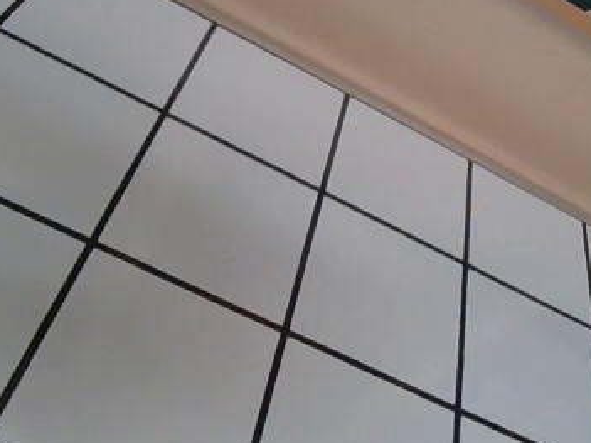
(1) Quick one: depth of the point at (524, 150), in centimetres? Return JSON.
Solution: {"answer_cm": 49.5}
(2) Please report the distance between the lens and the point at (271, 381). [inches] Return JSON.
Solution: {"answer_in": 11.9}
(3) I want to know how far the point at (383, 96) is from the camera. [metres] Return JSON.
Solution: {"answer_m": 0.475}
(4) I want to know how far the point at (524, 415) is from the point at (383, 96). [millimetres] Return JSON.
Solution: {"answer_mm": 234}
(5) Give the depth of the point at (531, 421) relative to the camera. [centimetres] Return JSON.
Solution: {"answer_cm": 35.4}
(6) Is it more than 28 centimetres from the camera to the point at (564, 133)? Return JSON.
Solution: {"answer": true}
